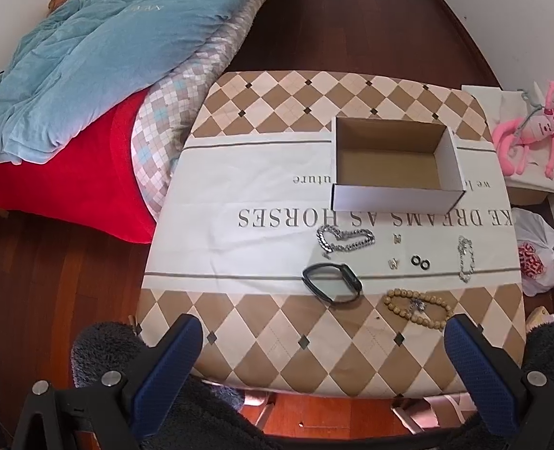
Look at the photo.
**Question:** What's the depth to the open cardboard box located at [396, 166], in m? Roughly is fine. Digits only.
**Answer:** 0.43

**Question:** How far away does the tabletop located at [272, 173] sit from the point where this was shot, in m? Roughly is fine. Digits only.
**Answer:** 0.45

**Question:** Which of the blue quilt located at [128, 34] and point [118, 377] is the camera farther from?
**Answer:** blue quilt located at [128, 34]

**Question:** How far is point [114, 176] from me, looking through this camera, in m? Roughly is fine. Digits only.
**Answer:** 0.53

